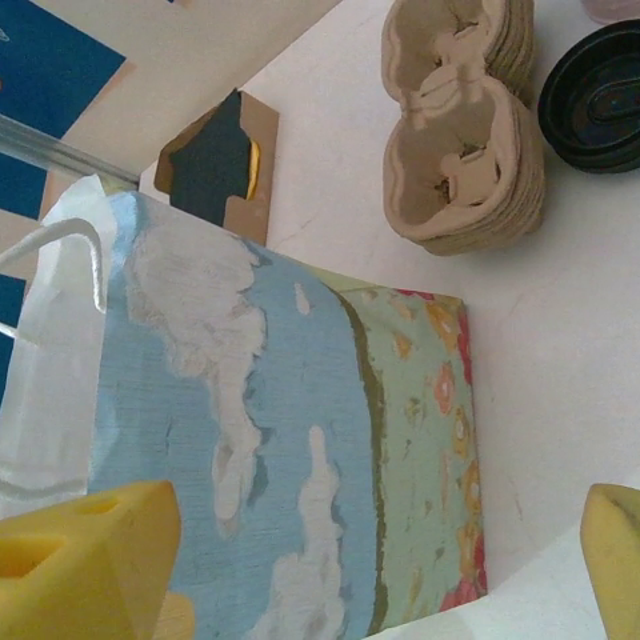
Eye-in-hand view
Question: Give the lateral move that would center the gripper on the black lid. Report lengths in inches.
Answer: 6.1 inches to the right

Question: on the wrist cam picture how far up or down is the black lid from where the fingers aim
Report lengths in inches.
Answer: 2.0 inches up

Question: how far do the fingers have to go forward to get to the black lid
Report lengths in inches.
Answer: about 11.8 inches

